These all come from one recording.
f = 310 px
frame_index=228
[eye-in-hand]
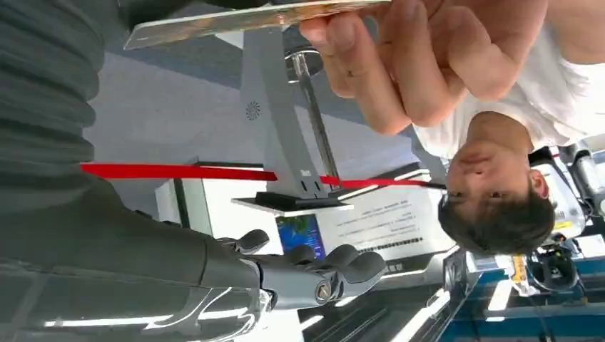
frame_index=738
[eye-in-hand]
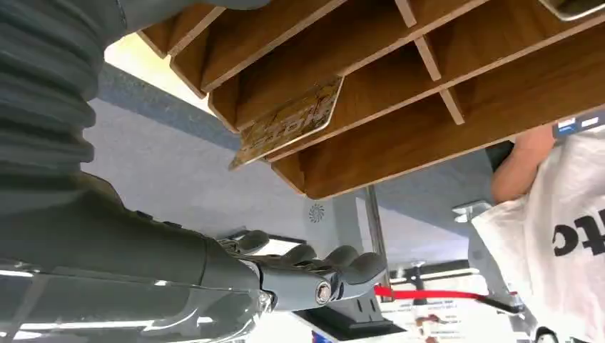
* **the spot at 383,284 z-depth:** 1.74 metres
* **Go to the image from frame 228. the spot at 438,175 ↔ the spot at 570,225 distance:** 1.76 metres
